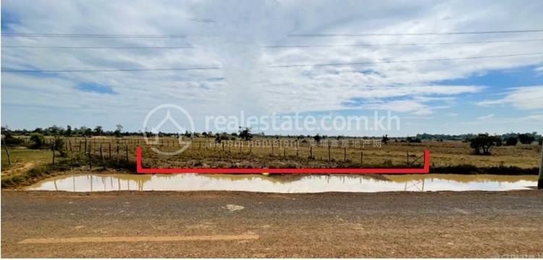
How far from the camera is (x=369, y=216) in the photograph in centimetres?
641

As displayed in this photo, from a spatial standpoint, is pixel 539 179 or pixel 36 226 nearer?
pixel 36 226

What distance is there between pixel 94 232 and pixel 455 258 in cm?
544

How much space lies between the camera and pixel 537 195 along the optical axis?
9141mm

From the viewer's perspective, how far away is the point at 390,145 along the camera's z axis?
68.8 meters

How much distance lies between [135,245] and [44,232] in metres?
1.76

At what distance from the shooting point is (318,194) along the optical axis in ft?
28.9

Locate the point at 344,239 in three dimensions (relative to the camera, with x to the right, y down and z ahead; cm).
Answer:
(115, 170, 502)

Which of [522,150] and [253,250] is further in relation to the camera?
[522,150]

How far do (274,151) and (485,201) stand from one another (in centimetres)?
3280

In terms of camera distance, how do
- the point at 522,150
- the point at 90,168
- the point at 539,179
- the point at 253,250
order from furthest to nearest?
1. the point at 522,150
2. the point at 90,168
3. the point at 539,179
4. the point at 253,250

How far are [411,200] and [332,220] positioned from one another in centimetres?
291

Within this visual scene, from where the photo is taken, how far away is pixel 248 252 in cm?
447

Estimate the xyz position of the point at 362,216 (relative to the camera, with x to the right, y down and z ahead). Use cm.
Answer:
(180, 171, 639)

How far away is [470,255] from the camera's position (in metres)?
4.47

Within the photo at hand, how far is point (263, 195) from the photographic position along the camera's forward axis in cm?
855

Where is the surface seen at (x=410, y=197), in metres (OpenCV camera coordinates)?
(3.60, 1.75, 8.36)

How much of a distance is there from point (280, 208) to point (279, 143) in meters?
58.5

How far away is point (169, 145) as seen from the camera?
53.4 metres

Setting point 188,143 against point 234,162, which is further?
point 188,143

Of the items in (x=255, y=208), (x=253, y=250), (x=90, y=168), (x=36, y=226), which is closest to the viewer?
(x=253, y=250)

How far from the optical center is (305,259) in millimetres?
4238

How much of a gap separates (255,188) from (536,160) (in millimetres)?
34405
